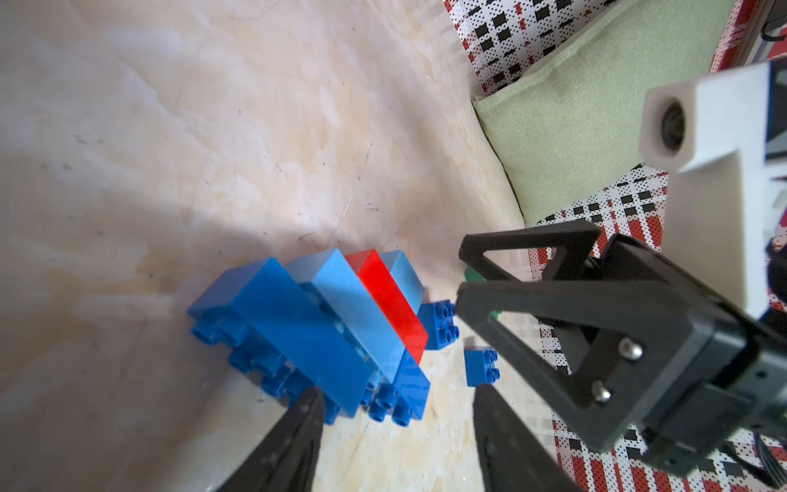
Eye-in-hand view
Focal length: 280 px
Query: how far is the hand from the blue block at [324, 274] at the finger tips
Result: 50 mm
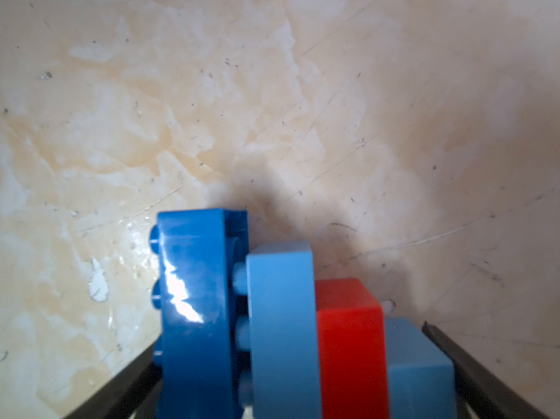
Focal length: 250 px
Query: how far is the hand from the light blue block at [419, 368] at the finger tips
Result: 43 mm
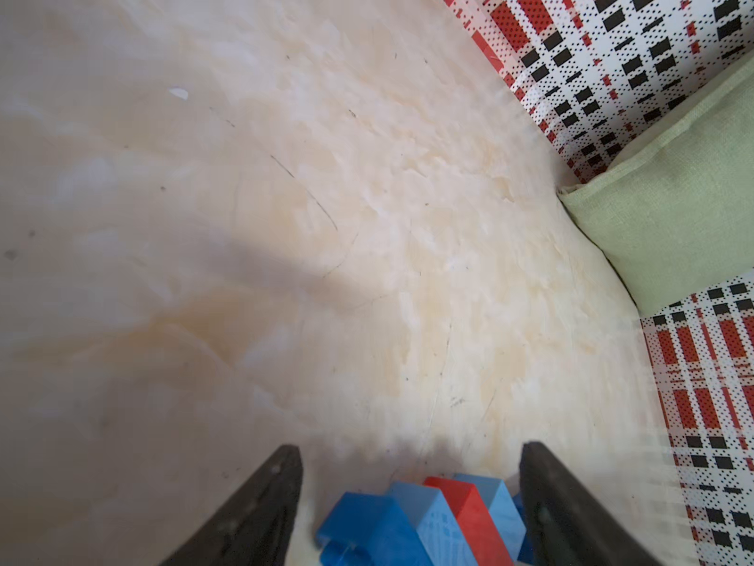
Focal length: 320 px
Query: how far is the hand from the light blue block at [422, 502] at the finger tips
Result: 56 mm
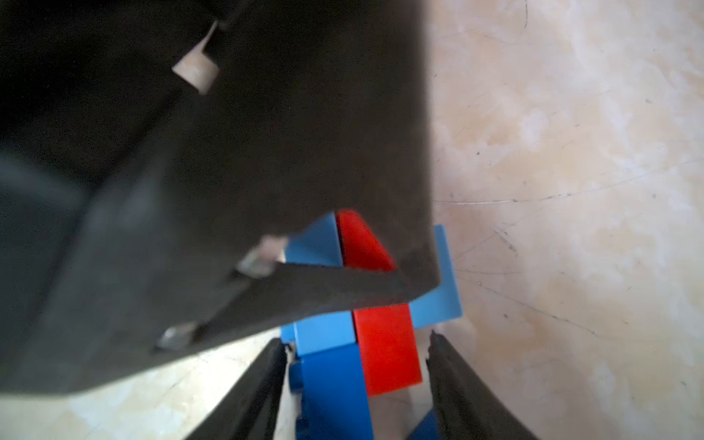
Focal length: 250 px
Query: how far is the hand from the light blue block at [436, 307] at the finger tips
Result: 36 mm
